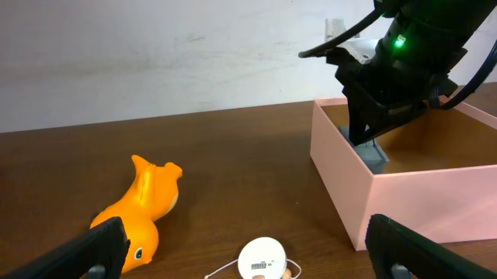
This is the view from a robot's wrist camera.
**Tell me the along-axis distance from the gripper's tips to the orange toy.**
Around 14.8 cm forward.

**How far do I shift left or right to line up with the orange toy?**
Roughly 11.2 cm left.

